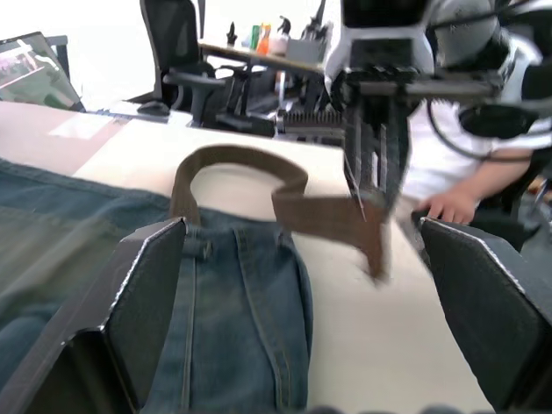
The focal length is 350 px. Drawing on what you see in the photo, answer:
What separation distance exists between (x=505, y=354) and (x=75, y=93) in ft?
4.05

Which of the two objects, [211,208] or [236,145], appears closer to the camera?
[211,208]

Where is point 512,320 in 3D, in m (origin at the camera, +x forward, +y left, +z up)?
(0.063, -0.044, -0.021)

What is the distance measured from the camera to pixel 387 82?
0.581 ft

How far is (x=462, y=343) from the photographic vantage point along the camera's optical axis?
8.0 centimetres

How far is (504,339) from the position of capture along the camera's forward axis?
66 mm

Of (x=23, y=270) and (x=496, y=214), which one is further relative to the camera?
(x=496, y=214)

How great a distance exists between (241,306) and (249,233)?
0.08m

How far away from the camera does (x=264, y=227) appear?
312 mm

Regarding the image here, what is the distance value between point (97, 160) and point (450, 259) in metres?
0.45

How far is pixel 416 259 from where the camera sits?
0.35m

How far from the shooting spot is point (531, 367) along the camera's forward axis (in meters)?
0.06

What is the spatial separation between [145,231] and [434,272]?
0.08 m

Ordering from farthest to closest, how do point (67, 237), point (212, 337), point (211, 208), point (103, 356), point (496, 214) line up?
1. point (496, 214)
2. point (211, 208)
3. point (67, 237)
4. point (212, 337)
5. point (103, 356)

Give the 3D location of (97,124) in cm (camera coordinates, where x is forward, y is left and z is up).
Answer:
(54.7, 28.3, 13.0)

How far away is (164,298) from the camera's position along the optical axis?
8.1cm

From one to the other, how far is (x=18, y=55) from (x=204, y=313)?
0.94m

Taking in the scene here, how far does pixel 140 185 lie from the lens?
15.57 inches

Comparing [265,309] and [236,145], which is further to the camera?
[236,145]

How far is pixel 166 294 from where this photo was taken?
0.272ft

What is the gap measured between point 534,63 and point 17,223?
47.8cm

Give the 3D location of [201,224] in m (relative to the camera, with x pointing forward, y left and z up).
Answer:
(0.338, 0.073, -0.017)

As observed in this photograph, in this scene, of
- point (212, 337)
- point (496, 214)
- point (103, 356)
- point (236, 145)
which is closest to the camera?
point (103, 356)
